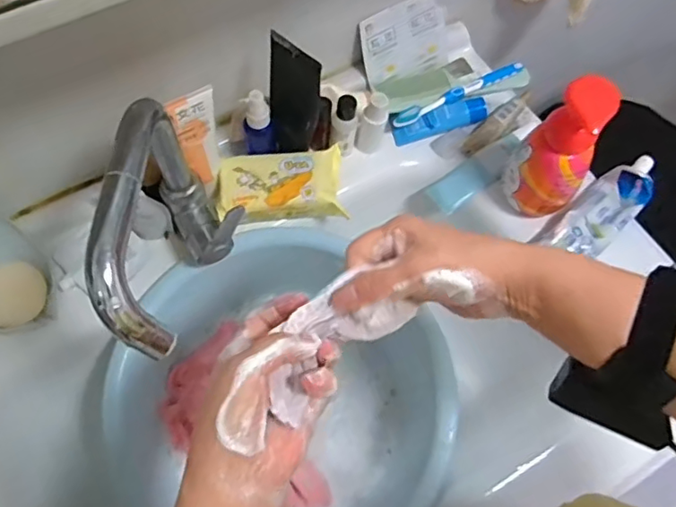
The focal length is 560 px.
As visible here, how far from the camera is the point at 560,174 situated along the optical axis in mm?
532

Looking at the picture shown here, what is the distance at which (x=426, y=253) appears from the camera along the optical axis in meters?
0.36

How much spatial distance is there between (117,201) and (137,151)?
3.7cm

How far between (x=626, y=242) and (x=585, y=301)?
0.30 meters

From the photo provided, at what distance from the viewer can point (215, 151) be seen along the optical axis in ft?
1.75

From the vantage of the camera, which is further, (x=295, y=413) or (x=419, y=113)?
(x=419, y=113)

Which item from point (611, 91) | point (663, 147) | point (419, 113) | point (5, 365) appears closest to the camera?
point (611, 91)

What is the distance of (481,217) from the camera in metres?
0.62

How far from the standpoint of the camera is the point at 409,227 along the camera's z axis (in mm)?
373

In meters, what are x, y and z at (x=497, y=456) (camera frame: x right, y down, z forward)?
(0.197, 0.251, 0.712)

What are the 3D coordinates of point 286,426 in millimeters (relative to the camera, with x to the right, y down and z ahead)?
(-32, 106, 347)

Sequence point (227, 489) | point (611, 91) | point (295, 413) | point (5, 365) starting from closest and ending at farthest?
point (227, 489) → point (295, 413) → point (611, 91) → point (5, 365)

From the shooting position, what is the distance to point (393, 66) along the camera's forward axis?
0.65 metres

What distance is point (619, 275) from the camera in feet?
1.10

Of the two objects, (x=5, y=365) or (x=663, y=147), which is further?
(x=663, y=147)

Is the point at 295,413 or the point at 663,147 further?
the point at 663,147

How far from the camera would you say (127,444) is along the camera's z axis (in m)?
0.52

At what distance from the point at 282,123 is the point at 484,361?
39.4cm

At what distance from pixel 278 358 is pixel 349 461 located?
11.42 inches

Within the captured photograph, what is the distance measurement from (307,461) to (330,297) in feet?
0.85

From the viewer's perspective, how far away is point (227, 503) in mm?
309

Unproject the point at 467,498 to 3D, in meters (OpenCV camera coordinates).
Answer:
(0.159, 0.301, 0.706)

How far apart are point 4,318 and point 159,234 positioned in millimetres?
158
